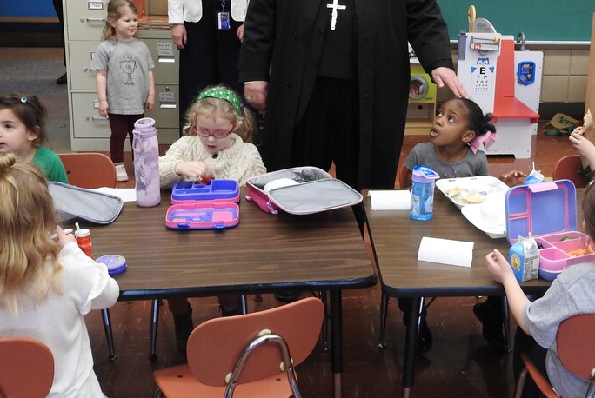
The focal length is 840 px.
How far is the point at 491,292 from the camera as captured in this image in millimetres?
2164

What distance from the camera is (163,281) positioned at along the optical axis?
85.0 inches

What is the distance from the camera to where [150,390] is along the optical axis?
2.93m

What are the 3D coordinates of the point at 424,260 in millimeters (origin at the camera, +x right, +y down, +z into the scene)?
(351, 168, 2300)

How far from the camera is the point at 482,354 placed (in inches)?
124

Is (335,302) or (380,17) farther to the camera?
(380,17)

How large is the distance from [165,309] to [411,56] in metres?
3.03

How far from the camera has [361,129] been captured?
334 centimetres

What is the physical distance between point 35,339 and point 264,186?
3.08ft

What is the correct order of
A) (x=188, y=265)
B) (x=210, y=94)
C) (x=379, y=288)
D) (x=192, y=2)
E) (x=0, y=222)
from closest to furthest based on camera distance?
(x=0, y=222), (x=188, y=265), (x=210, y=94), (x=379, y=288), (x=192, y=2)

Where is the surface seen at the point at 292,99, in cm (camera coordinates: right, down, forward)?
(-2, -40, 334)

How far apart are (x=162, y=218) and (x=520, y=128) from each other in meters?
3.58

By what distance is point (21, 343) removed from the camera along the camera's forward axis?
6.12 feet

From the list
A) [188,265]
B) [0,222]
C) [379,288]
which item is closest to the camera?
[0,222]

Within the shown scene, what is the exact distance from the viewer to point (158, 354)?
3151 millimetres

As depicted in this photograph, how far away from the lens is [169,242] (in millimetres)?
2411

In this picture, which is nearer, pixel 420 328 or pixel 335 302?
pixel 335 302

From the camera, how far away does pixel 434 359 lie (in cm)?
311

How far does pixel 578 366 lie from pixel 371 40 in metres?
1.64

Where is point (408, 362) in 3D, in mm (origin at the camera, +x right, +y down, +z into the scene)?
(323, 475, 2442)

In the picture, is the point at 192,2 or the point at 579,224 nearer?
the point at 579,224

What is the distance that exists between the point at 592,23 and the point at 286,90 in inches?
138

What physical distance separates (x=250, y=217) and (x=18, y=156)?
86cm
